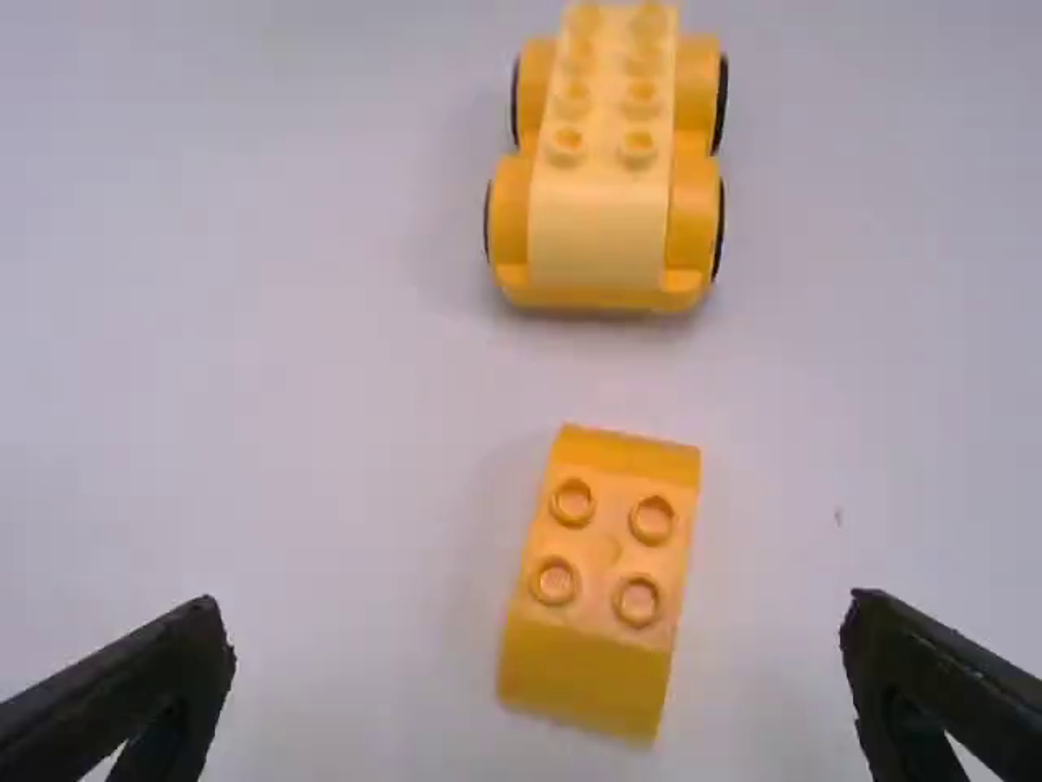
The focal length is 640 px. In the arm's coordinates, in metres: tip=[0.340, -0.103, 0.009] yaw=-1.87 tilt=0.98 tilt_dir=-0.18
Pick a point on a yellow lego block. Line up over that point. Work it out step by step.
Yellow lego block: pixel (595, 606)
Where the gripper would land: (559, 648)
Gap right in the image ≈ 0.007 m
Gap up in the image ≈ 0.006 m
Image right, in the arm's axes = (cos(yaw), sin(yaw)) = (cos(-1.87), sin(-1.87)) = (-0.295, -0.956)
Image up, in the arm's axes = (-sin(yaw), cos(yaw)) = (0.956, -0.295)
Move = gap right * image right + gap up * image up = 0.007 * (-0.295, -0.956) + 0.006 * (0.956, -0.295) = (0.004, -0.008) m
Target = tip + move = (0.340, -0.103) + (0.004, -0.008) = (0.344, -0.111) m
Length of the move = sqrt(0.004^2 + (-0.008)^2) = 0.009 m
Lined up before moving (within 0.02 m)? 0.009 < 0.02, so yes
